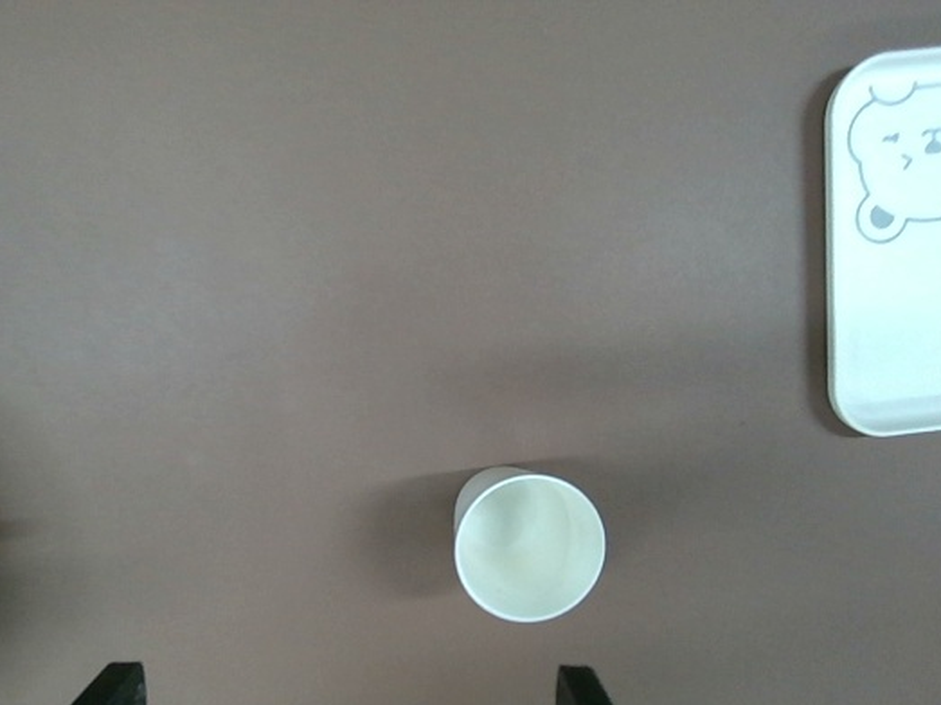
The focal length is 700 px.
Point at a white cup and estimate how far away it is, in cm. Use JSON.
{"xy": [529, 531], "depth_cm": 43.7}
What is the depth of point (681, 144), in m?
0.41
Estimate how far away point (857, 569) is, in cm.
44.9
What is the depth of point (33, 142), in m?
0.40
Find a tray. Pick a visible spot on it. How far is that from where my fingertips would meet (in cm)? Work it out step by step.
Where the fingertips would meet: at (350, 703), depth ≈ 16.4 cm
Tray: at (895, 130), depth ≈ 40.8 cm
Forward = object depth - fingertip depth = 40.8 - 16.4 = 24.4 cm
Right of the fingertips ≈ 30.6 cm
Down from the fingertips ≈ -24.5 cm
Total distance = √(forward² + right² + down²) = √(24.4² + 30.6² + (-24.5)²) = 46.2 cm
